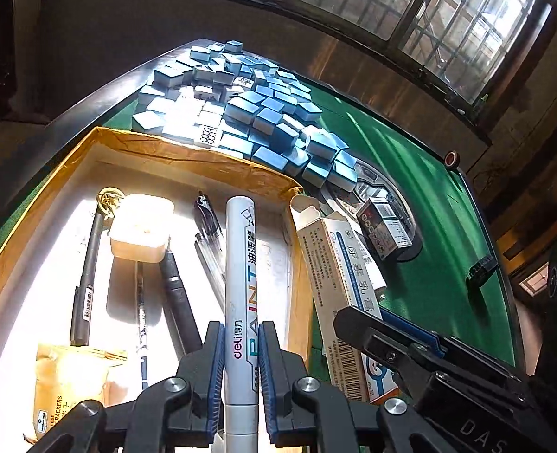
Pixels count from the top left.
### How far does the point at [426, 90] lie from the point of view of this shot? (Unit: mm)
The camera is 1230 mm from the point at [426, 90].

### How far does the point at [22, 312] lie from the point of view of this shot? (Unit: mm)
The camera is 141 mm from the point at [22, 312].

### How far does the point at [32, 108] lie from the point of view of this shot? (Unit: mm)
The camera is 1196 mm from the point at [32, 108].

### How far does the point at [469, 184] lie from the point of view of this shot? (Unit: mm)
The camera is 738 mm from the point at [469, 184].

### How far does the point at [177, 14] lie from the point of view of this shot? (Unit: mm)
The camera is 1062 mm from the point at [177, 14].

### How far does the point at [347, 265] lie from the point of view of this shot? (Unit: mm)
The camera is 161 mm from the point at [347, 265].

